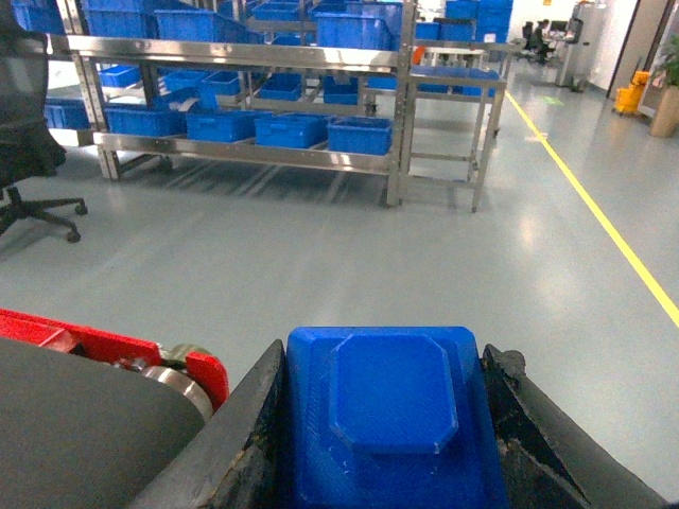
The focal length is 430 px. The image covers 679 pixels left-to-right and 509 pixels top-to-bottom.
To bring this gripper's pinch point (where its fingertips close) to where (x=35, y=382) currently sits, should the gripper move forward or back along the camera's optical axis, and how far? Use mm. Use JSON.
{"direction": "forward", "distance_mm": 273}

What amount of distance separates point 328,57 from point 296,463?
2447 mm

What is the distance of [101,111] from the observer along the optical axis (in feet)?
8.901

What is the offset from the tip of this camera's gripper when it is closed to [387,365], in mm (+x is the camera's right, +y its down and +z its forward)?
(-1, -4, -19)

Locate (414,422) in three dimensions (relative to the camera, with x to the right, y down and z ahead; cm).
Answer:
(1.1, 2.7, 7.4)

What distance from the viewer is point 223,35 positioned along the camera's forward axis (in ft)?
7.887

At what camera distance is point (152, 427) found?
0.371 m

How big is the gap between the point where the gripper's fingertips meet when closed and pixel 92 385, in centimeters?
37.1

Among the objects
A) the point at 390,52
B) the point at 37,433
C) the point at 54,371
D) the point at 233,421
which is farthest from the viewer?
the point at 390,52

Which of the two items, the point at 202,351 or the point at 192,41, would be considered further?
the point at 192,41

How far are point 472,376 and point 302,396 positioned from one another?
3.5 cm

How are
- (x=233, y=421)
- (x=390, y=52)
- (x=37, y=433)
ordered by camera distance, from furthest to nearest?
(x=390, y=52)
(x=37, y=433)
(x=233, y=421)

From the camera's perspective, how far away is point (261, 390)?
2.99 inches

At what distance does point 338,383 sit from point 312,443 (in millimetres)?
11

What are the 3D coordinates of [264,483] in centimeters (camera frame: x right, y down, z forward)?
(-1.6, 4.1, 8.0)

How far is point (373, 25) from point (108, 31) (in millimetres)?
1500

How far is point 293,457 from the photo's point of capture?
0.077m

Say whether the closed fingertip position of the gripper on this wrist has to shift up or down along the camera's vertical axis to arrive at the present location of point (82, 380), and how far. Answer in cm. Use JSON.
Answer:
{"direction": "down", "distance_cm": 7.9}

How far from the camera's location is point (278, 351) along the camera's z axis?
0.284ft

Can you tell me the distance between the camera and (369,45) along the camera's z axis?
2.200m

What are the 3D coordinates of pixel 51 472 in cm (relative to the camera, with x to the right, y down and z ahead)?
(-21.5, 15.0, 30.9)

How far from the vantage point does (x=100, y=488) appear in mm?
318

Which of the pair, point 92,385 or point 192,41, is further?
point 192,41

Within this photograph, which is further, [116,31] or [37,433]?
[116,31]

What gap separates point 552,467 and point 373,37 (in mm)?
2433

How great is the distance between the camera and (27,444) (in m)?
0.322

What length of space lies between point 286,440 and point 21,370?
41.5 cm
